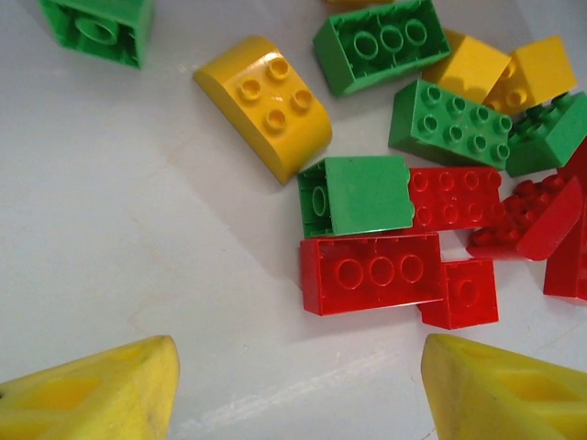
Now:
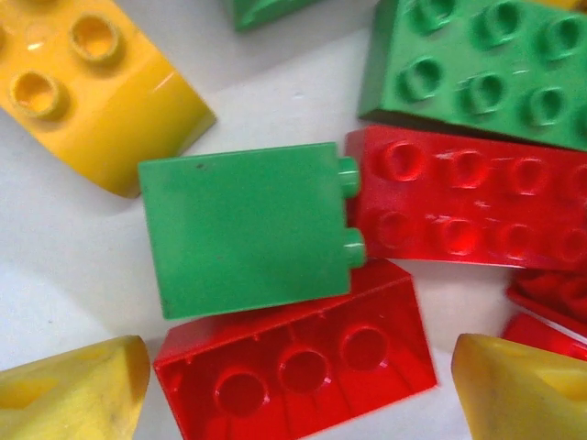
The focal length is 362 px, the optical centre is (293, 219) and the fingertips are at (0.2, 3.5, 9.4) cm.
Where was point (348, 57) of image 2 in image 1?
[382, 116]
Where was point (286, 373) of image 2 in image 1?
[373, 269]
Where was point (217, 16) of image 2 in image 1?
[324, 90]
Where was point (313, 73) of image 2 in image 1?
[366, 123]
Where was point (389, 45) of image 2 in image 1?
[413, 108]
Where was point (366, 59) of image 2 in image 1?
[391, 118]
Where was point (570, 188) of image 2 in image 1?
[489, 184]
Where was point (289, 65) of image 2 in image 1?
[355, 117]
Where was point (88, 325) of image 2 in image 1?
[243, 254]
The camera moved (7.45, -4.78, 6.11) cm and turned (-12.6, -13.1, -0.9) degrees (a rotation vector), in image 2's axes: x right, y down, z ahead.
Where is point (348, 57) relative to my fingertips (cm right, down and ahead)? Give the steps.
Match in image 1: (382, 116)
Lens distortion: small
With the camera's turn undone = (382, 116) rotated by (12.6, 13.1, 0.9) degrees = (494, 10)
Parallax in x = 494 - 348 = 146 px
Pixels from centre = 494 - 293 = 201 px
Depth = (focal length * move right - pixels from centre * move ahead) / parallax = (362 * 7.45 - 201 * 6.11) / 146 = (2696.9 - 1228.11) / 146 = 1468.79 / 146 = 10.1 cm
Right of the camera = (x - centre x) * depth / focal length = (348 - 293) * 10.1 / 362 = 1.5 cm
Down from the camera = (y - centre y) * depth / focal length = (57 - 219) * 10.1 / 362 = -4.5 cm
Offset = (right, down, depth) - fingertips = (1.5, -4.5, 10.1) - (0.2, 3.5, 9.4) = (1.3, -8.0, 0.7) cm
If I closed now, would that point be between the fingertips? no
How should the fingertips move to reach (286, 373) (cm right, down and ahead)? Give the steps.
Match in image 1: (373, 269)
Lens distortion: small
With the camera's turn undone = (373, 269) rotated by (12.6, 13.1, 0.9) degrees = (465, 191)
Parallax in y = 191 - 373 = -182 px
Pixels from centre = 191 - 219 = -28 px
Depth = (focal length * move down - pixels from centre * move ahead) / parallax = (362 * (-4.78) - (-28) * 6.11) / (-182) = (-1730.36 - (-171.08)) / (-182) = -1559.28 / (-182) = 8.6 cm
Right of the camera = (x - centre x) * depth / focal length = (286 - 293) * 8.6 / 362 = -0.2 cm
Down from the camera = (y - centre y) * depth / focal length = (373 - 219) * 8.6 / 362 = 3.7 cm
Offset = (right, down, depth) - fingertips = (-0.2, 3.7, 8.6) - (0.2, 3.5, 9.4) = (-0.4, 0.2, -0.8) cm
If I closed now, would that point be between the fingertips? yes
